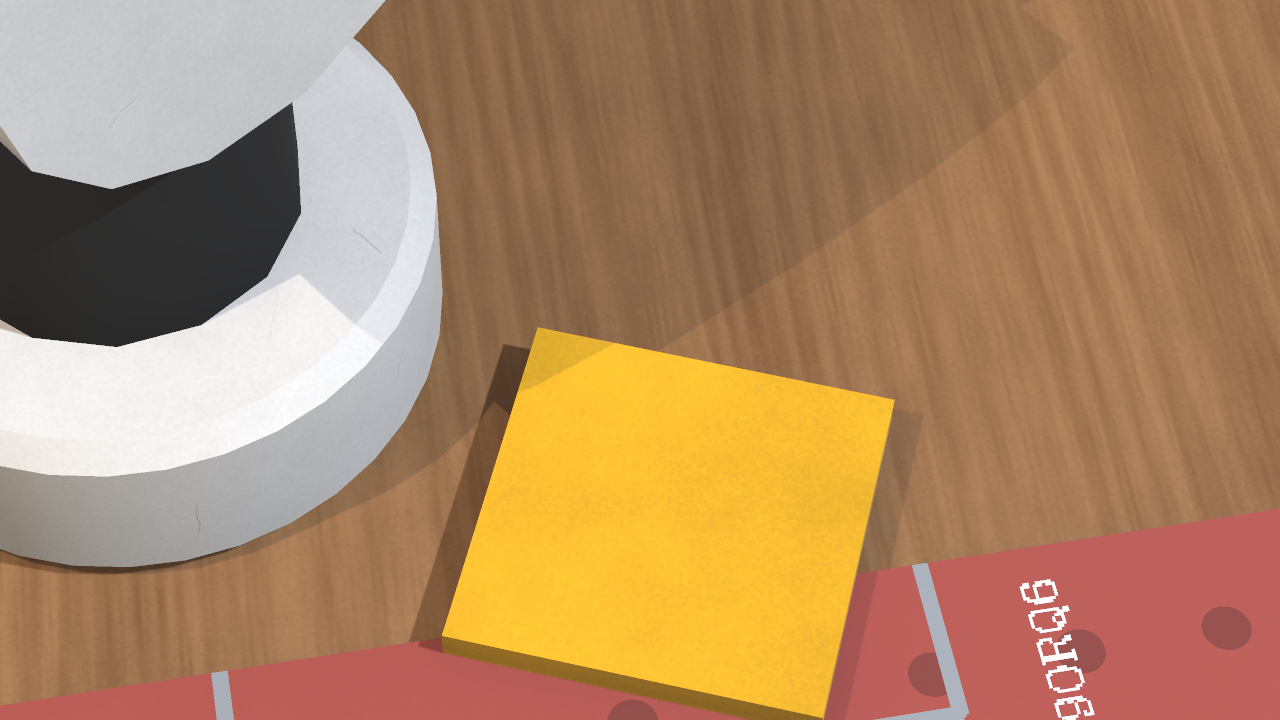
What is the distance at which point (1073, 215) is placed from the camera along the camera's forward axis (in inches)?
21.10

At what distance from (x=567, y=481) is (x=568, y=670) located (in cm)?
3.3

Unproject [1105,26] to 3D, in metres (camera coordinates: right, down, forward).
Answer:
(0.085, -0.061, 0.561)

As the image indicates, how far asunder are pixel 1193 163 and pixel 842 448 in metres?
0.094

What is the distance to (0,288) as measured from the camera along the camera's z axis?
0.468 metres

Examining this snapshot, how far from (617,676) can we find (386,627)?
4.0cm

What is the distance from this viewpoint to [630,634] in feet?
1.565

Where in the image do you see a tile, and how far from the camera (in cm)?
[672,529], 48.8 cm

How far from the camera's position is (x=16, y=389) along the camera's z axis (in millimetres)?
469

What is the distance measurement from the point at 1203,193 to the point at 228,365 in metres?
0.179

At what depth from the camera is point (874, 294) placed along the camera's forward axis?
0.525m

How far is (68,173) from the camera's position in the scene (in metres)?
0.403

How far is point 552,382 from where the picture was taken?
0.504m

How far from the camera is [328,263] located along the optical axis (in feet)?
1.587

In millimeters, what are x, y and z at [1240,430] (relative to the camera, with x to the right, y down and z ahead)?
(100, 12, 511)
